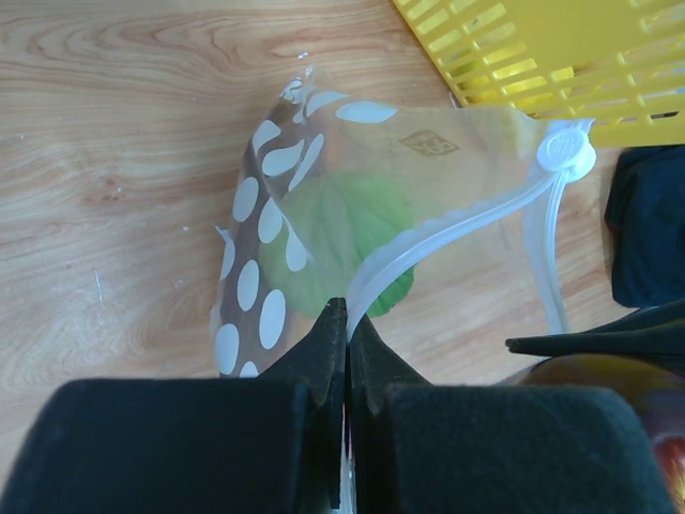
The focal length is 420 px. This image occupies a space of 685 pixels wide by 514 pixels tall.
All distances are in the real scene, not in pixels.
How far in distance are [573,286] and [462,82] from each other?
10.85 inches

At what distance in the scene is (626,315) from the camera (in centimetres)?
53.5

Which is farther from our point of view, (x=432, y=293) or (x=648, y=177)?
(x=648, y=177)

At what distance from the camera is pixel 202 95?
0.311m

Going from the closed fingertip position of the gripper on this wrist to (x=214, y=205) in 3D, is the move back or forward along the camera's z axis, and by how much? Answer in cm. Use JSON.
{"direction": "forward", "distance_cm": 16.9}

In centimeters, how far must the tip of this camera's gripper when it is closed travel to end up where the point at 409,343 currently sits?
26.3

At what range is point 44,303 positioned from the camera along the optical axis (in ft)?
0.908

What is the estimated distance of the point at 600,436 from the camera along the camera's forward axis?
0.105 ft

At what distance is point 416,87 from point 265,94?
5.67 inches

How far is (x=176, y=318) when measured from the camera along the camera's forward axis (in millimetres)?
312

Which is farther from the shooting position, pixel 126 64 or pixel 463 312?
pixel 463 312

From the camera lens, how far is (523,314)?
46.0 centimetres

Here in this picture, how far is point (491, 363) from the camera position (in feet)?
1.457

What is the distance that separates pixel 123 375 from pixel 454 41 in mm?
365

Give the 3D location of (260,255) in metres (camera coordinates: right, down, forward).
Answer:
(-0.044, -0.003, 0.207)

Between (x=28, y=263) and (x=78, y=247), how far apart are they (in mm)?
31

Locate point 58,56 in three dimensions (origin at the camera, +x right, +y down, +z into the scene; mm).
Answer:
(-192, -135, 272)

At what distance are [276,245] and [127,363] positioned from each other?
181mm

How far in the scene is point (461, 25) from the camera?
0.322 m

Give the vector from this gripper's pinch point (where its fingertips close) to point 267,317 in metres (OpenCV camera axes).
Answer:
(-0.038, 0.008, 0.048)

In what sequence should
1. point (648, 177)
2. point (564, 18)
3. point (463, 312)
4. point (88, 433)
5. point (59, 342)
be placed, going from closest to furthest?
point (88, 433), point (564, 18), point (59, 342), point (463, 312), point (648, 177)

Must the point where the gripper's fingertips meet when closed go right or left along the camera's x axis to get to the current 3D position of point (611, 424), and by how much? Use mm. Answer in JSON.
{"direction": "right", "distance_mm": 21}

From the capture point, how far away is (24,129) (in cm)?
26.7

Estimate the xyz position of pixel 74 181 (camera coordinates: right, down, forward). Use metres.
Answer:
(-0.186, -0.054, 0.280)

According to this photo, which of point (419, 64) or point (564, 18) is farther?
point (419, 64)

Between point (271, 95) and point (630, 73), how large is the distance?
9.79 inches

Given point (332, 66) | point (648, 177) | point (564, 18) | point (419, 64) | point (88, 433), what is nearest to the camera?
point (88, 433)
